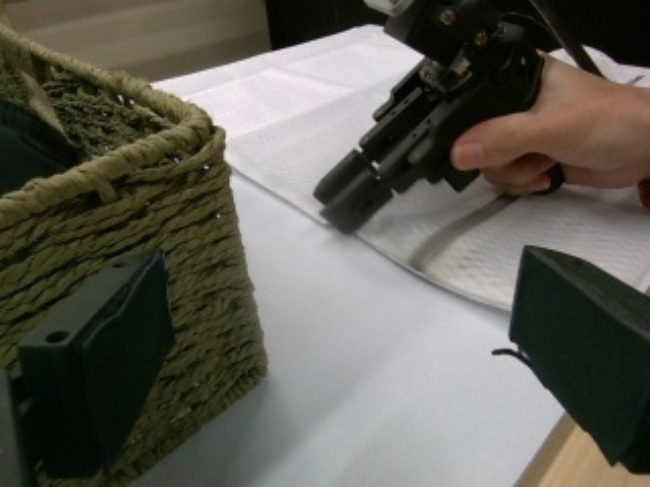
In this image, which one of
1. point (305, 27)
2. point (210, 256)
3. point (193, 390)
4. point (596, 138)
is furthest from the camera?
point (305, 27)

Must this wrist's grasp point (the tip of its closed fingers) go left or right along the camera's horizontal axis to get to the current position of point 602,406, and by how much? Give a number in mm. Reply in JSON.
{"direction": "right", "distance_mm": 42}

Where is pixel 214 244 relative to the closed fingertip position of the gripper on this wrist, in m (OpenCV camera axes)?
(-0.037, -0.007, 0.022)

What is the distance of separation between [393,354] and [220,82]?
1.324 feet

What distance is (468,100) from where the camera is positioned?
0.733ft

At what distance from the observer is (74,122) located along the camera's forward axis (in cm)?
20.3

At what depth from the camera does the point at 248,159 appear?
1.167 feet

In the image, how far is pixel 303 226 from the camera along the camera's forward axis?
0.939 ft

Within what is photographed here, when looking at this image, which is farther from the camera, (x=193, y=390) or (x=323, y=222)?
(x=323, y=222)

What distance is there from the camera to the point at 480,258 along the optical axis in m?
0.256

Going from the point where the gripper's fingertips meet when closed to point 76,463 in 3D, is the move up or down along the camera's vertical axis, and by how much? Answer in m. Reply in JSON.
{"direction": "down", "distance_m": 0.024}

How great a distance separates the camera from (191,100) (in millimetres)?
457

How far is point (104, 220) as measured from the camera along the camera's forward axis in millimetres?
105

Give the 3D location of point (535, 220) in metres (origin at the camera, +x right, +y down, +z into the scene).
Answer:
(0.131, -0.015, 0.284)

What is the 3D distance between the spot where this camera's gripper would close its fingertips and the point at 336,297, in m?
0.124

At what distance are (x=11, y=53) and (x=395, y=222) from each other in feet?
0.790

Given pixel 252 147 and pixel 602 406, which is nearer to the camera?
pixel 602 406

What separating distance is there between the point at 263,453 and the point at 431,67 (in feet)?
0.716

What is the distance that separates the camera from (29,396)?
0.057 metres

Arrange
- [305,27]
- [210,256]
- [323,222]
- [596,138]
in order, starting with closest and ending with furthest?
1. [210,256]
2. [596,138]
3. [323,222]
4. [305,27]

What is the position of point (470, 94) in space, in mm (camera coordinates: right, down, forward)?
(72, -74, 223)

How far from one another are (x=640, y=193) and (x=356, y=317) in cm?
19.6

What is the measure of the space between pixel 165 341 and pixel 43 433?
3.0 centimetres

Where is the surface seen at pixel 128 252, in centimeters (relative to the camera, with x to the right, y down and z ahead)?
(-5.2, 0.2, 11.5)

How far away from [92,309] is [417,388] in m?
0.158

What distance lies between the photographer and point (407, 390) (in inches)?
7.59
